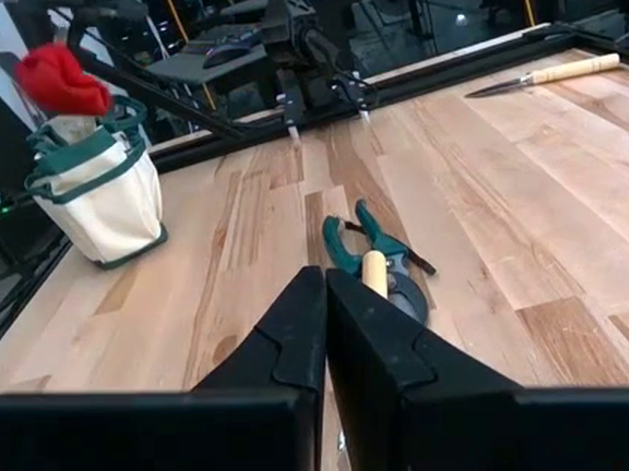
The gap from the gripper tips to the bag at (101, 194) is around 44 cm.
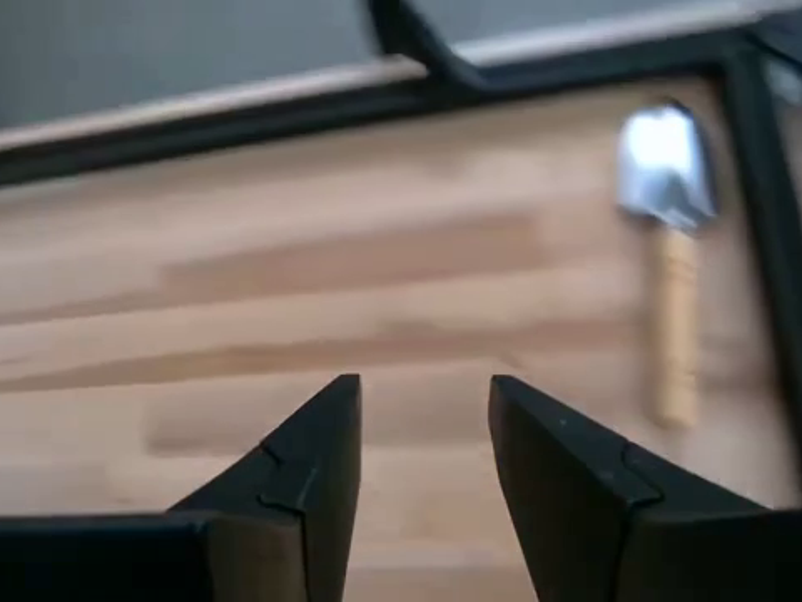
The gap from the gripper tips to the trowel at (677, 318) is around 20 cm.
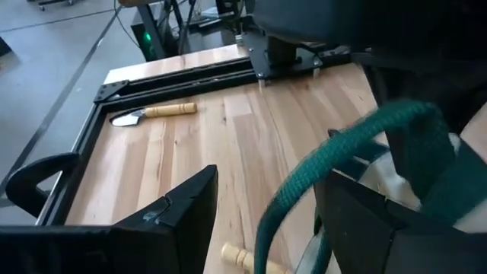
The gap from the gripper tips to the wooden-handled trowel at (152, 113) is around 39 cm.
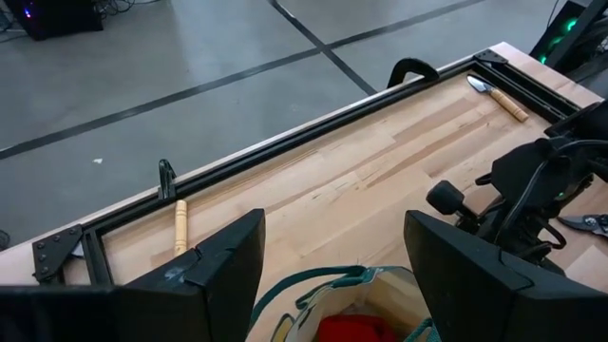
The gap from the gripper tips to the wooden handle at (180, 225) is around 40 cm.
